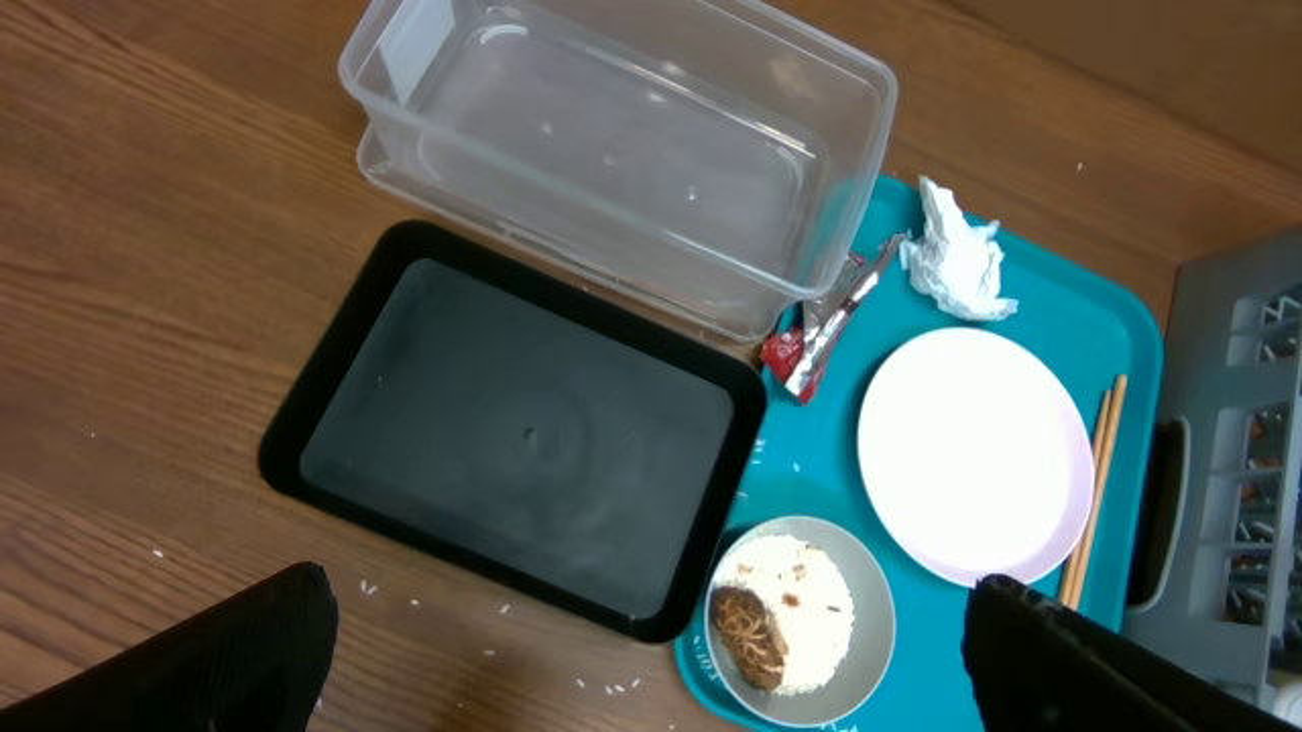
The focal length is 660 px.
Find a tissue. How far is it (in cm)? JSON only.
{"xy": [951, 261], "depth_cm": 48.7}
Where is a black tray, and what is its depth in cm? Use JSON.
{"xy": [509, 423], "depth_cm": 43.1}
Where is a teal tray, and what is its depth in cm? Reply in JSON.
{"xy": [1083, 324], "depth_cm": 53.7}
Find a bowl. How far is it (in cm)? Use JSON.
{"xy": [875, 617], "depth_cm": 42.2}
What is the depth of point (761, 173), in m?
0.510
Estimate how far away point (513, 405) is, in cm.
43.5
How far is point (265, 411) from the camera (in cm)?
40.6
